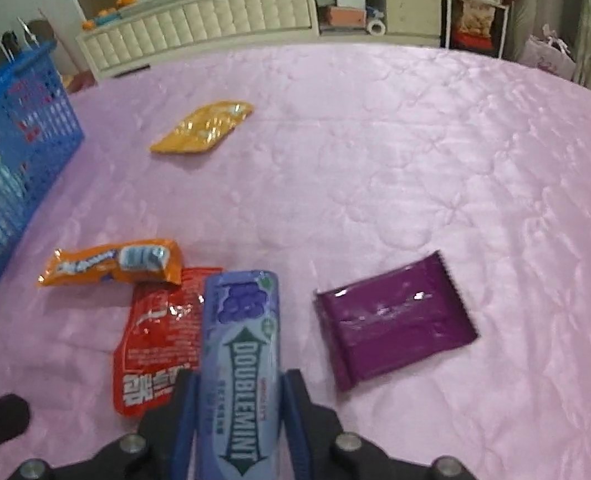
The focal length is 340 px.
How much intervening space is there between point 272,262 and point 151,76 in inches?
14.51

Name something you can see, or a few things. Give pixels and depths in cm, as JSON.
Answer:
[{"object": "red packet", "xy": [159, 335], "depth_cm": 16.1}, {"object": "long orange candy pack", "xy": [110, 264], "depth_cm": 17.8}, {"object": "purple wrapper", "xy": [396, 327], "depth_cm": 15.7}, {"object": "blue-violet Doublemint pack", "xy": [242, 335], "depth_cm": 11.1}]

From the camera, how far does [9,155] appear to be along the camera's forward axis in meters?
0.21

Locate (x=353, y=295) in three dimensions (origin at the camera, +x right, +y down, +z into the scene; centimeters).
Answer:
(3.0, 2.7, 17.0)

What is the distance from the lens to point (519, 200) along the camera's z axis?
0.21 metres

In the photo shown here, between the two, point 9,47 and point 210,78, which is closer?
point 210,78

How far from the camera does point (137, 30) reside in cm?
125.9

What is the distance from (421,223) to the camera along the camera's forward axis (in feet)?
0.68

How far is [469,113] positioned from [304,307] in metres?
0.26

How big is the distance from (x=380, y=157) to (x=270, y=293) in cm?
16.7

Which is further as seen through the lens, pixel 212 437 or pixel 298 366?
pixel 298 366

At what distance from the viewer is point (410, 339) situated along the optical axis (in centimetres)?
15.3

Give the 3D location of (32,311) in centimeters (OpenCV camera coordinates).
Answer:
(-18.8, 4.6, 18.8)

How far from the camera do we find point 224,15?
1.26m

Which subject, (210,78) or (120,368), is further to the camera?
(210,78)

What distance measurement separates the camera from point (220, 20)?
1282 millimetres

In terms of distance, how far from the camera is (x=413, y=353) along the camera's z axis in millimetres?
149

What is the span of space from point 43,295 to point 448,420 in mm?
270
